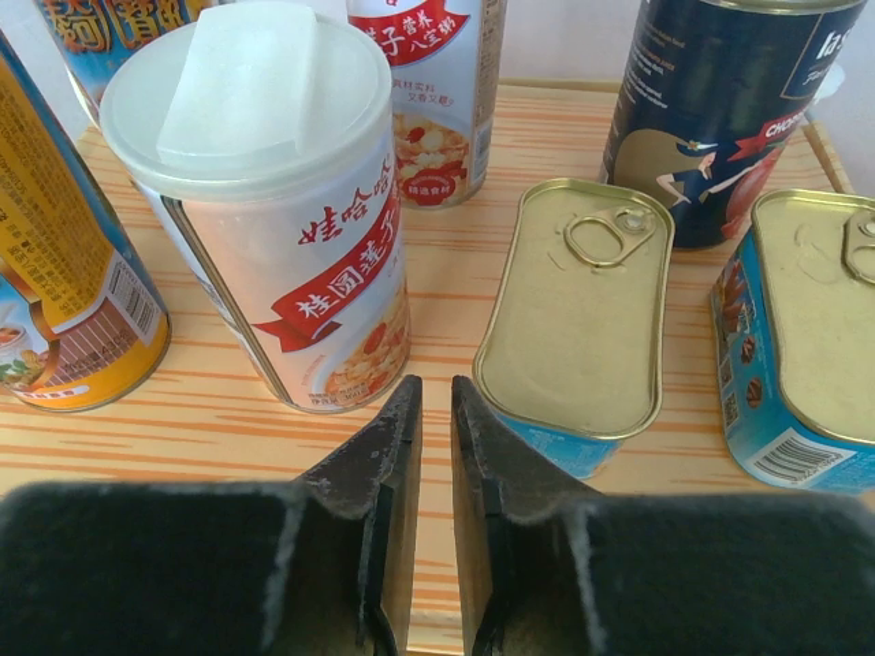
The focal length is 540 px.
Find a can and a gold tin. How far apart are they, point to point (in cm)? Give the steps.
Can: pixel (569, 356), depth ≈ 16.5 cm
Gold tin: pixel (795, 293), depth ≈ 17.5 cm
Difference in the image plane ≈ 8.0 cm
Depth difference = 17.5 - 16.5 = 1.0 cm
Total distance = √(difference in the image plane² + depth difference²) = √(8.0² + 1.0²) = 8.1 cm
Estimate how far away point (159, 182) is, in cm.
10.9
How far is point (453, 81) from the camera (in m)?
0.215
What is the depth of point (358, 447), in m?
0.093
